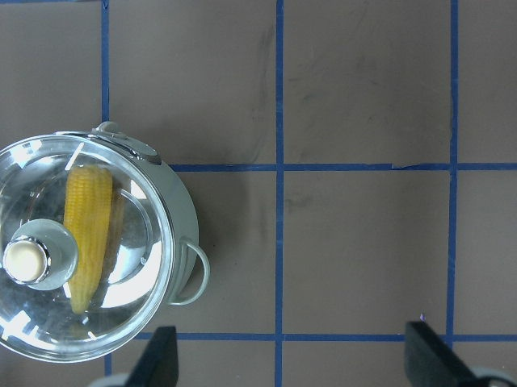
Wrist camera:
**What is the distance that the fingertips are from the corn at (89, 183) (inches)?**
Distance is 13.5 inches.

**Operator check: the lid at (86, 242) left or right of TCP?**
I'm going with left.

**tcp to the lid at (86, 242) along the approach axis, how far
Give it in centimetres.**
25.9 centimetres more.

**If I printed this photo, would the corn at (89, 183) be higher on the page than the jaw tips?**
Yes.

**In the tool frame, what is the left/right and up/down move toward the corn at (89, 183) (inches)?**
It's 8.2 inches left and 1.8 inches up in the gripper's frame.

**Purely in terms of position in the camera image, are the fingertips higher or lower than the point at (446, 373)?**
The fingertips are higher in the camera image.

